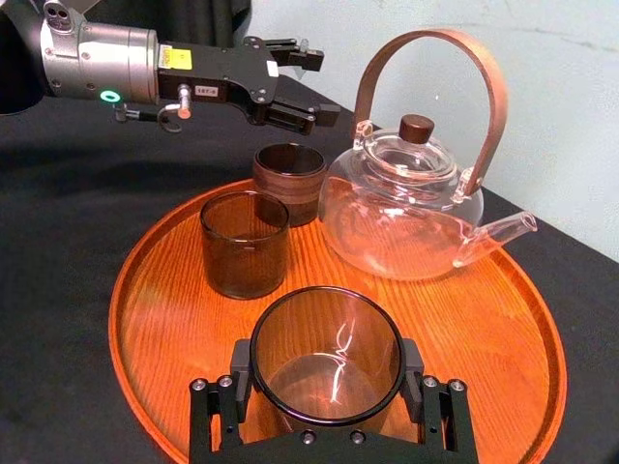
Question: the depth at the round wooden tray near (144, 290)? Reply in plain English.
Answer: Measured from the camera, the round wooden tray near (144, 290) is 11.4 inches away.

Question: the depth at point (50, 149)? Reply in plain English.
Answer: Measured from the camera, point (50, 149) is 18.2 inches away.

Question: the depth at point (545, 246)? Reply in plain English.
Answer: Measured from the camera, point (545, 246) is 15.7 inches away.

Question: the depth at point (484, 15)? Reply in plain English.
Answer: Measured from the camera, point (484, 15) is 17.7 inches away.

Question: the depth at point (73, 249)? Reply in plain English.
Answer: Measured from the camera, point (73, 249) is 12.8 inches away.

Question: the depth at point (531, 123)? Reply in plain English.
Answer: Measured from the camera, point (531, 123) is 17.2 inches away.

